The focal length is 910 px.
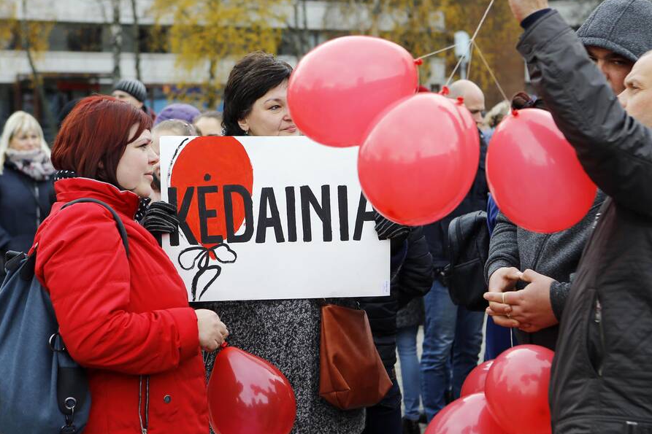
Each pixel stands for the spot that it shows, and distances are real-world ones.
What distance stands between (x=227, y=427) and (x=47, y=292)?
824 millimetres

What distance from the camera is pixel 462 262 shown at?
4.07m

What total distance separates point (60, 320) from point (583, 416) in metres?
1.51

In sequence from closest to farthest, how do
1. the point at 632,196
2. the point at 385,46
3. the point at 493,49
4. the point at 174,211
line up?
1. the point at 632,196
2. the point at 385,46
3. the point at 174,211
4. the point at 493,49

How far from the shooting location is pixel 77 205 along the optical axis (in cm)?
281

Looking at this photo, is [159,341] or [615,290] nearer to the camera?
[615,290]

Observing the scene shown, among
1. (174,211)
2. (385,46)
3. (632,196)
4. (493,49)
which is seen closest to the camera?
(632,196)

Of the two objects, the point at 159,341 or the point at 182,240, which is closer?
the point at 159,341

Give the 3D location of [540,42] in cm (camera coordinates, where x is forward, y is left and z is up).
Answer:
(227, -54, 44)

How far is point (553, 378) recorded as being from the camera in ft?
8.18

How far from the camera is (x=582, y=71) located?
222 centimetres

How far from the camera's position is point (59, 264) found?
272 cm

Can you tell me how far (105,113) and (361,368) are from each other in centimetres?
131

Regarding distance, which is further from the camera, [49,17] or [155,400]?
[49,17]

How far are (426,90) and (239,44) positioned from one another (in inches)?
1337

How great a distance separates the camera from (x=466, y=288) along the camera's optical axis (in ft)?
13.2

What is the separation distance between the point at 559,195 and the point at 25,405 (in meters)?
1.66

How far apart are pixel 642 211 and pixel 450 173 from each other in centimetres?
49

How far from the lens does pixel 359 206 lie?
11.4ft

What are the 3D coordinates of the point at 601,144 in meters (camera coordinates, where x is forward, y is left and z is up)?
(2.19, -0.67, 0.17)

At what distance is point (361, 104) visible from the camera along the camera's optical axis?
8.58 feet

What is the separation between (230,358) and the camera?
323 centimetres

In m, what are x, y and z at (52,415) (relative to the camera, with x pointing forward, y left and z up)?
(2.68, 0.79, -0.58)
